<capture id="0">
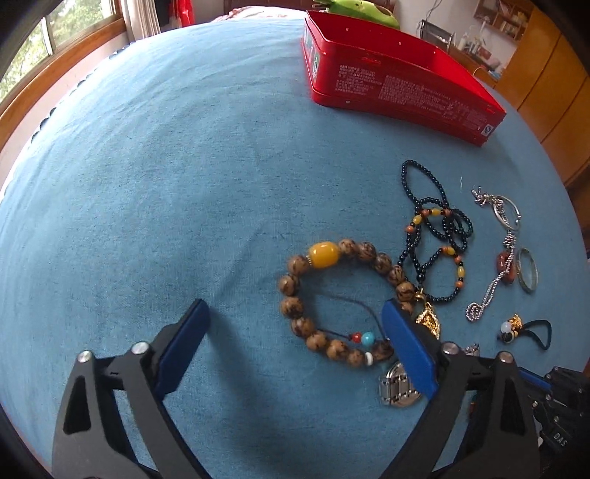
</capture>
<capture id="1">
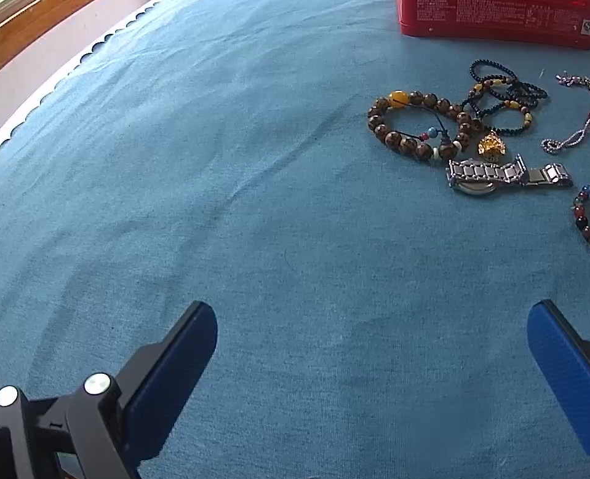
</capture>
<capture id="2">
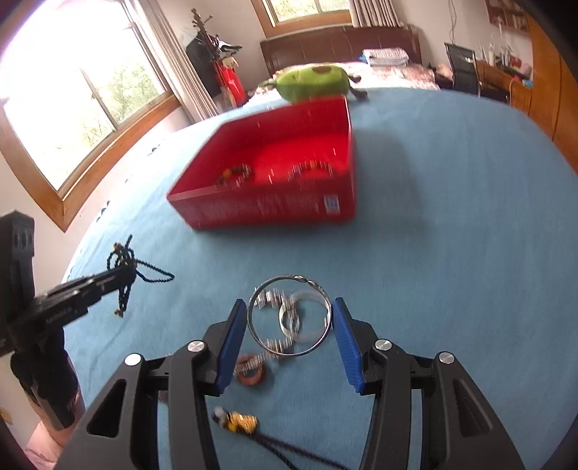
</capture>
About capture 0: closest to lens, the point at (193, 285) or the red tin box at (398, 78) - the point at (193, 285)
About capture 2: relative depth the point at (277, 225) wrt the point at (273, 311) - 2.4 inches
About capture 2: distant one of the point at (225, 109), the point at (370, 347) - the point at (225, 109)
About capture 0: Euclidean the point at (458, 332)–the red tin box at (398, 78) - 8.5 inches
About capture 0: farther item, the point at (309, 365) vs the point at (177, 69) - the point at (177, 69)
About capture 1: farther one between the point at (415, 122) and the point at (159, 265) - the point at (415, 122)
